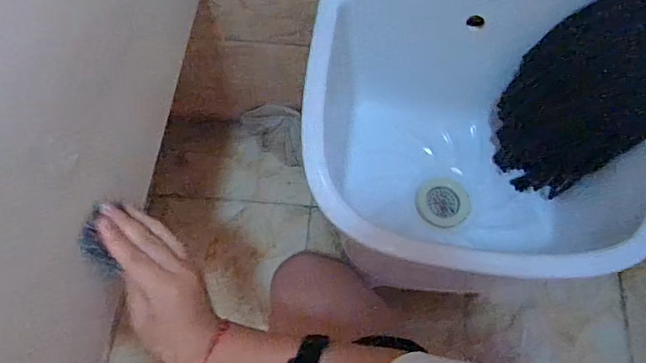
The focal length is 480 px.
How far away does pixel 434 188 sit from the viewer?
73.0 cm

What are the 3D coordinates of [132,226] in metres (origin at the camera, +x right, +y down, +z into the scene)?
(-0.166, 0.039, 0.447)

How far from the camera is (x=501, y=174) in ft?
2.33

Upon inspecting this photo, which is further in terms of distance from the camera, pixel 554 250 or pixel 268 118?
pixel 268 118

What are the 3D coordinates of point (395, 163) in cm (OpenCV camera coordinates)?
(11.0, -2.8, 71.9)

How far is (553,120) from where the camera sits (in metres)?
0.63

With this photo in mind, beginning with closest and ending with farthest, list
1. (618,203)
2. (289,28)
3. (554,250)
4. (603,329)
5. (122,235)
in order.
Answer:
(122,235) → (618,203) → (554,250) → (289,28) → (603,329)

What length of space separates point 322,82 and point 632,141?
0.36 meters

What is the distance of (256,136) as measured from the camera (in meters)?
0.95

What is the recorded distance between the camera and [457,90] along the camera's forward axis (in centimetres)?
69.0

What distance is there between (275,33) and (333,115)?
0.501 feet

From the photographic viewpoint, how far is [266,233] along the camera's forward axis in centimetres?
91.6

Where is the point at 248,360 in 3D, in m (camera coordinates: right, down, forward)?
(-0.064, 0.158, 0.445)

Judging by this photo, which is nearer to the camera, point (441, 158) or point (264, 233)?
point (441, 158)

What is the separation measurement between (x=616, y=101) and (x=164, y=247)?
0.52m

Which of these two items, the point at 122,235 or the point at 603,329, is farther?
the point at 603,329

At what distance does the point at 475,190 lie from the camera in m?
0.72

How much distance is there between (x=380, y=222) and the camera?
0.72 metres

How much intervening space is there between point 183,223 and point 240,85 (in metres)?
0.28

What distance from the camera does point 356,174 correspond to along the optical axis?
70.1cm

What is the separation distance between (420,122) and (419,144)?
0.03 metres

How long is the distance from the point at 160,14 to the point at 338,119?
0.26m

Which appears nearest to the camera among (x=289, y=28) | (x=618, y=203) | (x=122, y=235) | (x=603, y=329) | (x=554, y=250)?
(x=122, y=235)
